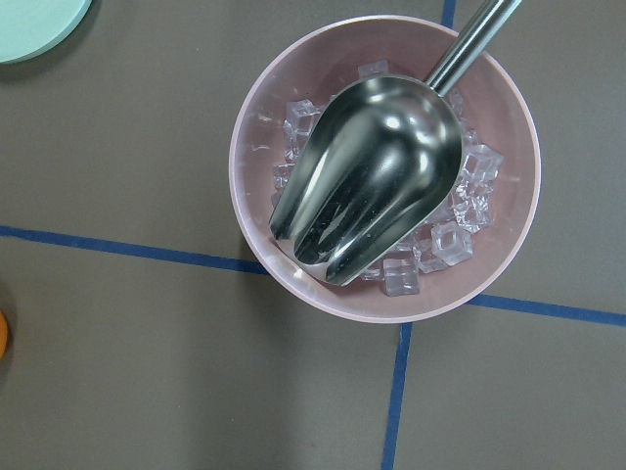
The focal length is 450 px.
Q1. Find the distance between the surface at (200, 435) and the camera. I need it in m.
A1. 0.383 m.

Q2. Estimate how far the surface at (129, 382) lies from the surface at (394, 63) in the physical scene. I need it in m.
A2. 0.339 m.

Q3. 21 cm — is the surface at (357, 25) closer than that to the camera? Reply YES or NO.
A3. NO.

